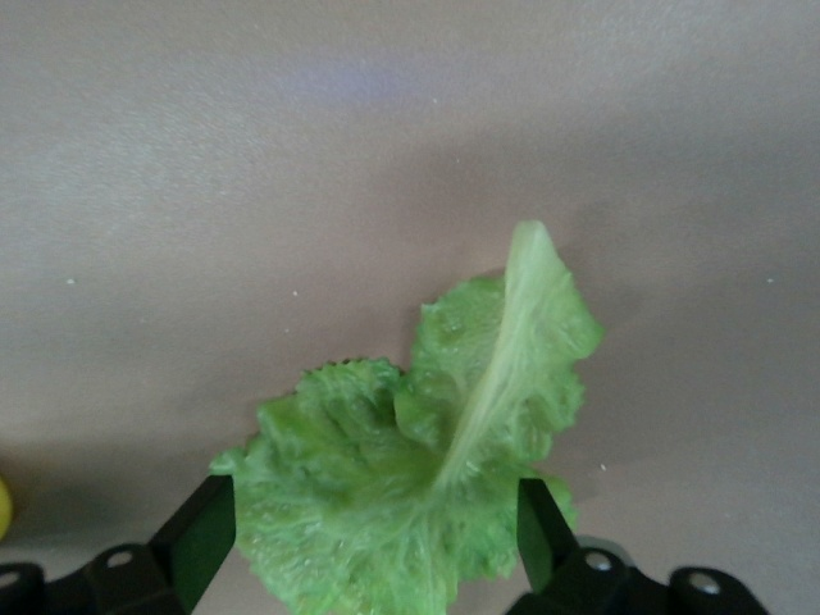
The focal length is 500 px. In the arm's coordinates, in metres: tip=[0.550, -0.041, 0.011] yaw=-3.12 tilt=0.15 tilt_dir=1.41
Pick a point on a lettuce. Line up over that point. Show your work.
Lettuce: pixel (423, 474)
Spot straight below the gripper: (380, 490)
Error right in the picture ~ 0.014 m
Error up in the picture ~ 0.007 m
Picture right, in the arm's axes = (cos(yaw), sin(yaw)) = (cos(-3.12), sin(-3.12)) = (-1.000, -0.022)
Picture up, in the arm's axes = (-sin(yaw), cos(yaw)) = (0.022, -1.000)
Move = error right * picture right + error up * picture up = 0.014 * (-1.000, -0.022) + 0.007 * (0.022, -1.000) = (-0.014, -0.007) m
Target = tip + move = (0.550, -0.041) + (-0.014, -0.007) = (0.536, -0.048) m
Distance to move = sqrt((-0.014)**2 + (-0.007)**2) = 0.016 m
Lined up to begin with (within 0.02 m)? 0.016 < 0.02, so yes
